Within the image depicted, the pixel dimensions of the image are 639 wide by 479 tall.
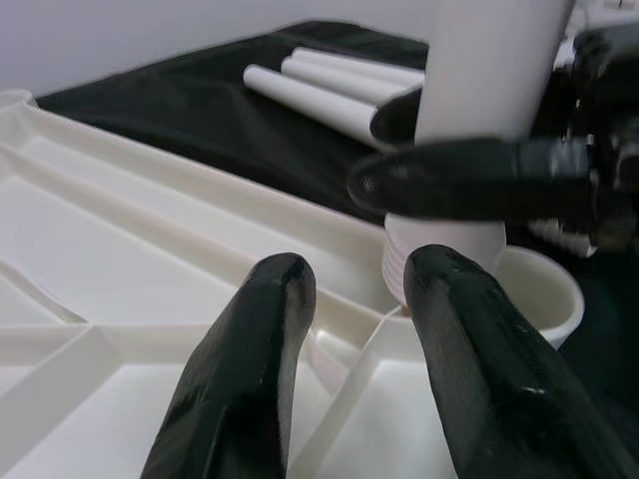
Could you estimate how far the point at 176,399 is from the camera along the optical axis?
61 millimetres

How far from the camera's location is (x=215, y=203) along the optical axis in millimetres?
259

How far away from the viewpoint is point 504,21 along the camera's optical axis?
0.106 m

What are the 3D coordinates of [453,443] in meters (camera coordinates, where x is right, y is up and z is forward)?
(0.022, -0.035, 0.069)

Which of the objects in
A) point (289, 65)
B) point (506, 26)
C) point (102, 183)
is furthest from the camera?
point (289, 65)

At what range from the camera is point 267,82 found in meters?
0.384

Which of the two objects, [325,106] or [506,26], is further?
[325,106]

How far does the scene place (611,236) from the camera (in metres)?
0.108

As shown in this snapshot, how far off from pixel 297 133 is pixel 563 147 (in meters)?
0.260

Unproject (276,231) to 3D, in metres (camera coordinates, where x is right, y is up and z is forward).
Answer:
(-0.029, 0.008, 0.238)

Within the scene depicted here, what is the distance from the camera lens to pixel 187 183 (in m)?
0.268

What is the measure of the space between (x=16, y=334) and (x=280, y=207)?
137 mm

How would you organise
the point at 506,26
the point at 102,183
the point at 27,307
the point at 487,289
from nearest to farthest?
the point at 487,289
the point at 506,26
the point at 27,307
the point at 102,183

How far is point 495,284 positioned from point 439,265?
0.045 feet

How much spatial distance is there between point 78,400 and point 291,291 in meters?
0.135

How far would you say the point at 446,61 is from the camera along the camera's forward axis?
0.118 m

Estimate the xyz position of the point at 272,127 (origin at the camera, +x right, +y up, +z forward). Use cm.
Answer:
(-4.6, 10.3, 34.9)

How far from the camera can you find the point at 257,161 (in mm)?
300

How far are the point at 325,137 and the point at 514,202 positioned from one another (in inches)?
9.42

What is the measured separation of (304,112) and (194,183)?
5.32 inches

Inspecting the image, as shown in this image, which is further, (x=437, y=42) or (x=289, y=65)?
(x=289, y=65)

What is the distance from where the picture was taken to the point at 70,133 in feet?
1.080
